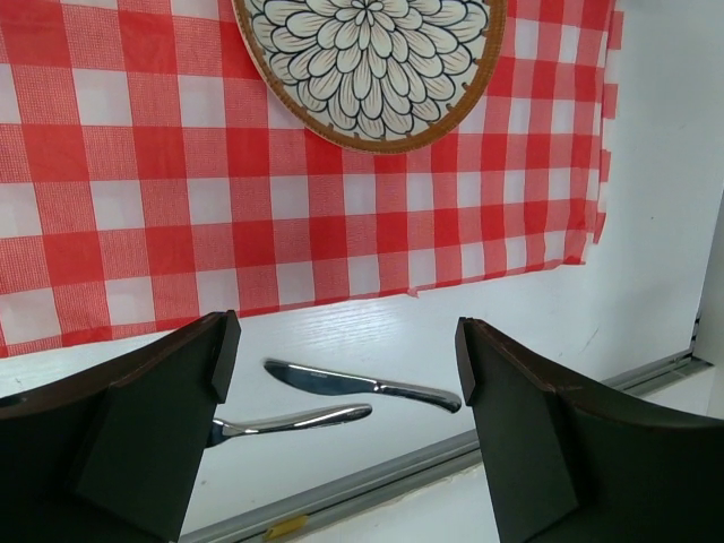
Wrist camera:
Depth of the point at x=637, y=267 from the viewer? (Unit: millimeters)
552 millimeters.

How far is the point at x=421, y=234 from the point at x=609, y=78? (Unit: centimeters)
25.7 centimeters.

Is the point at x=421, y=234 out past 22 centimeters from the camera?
Yes.

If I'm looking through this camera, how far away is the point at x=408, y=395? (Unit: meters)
0.437 meters.

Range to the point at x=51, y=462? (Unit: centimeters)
6.7 centimeters.

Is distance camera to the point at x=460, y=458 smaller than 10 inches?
No.

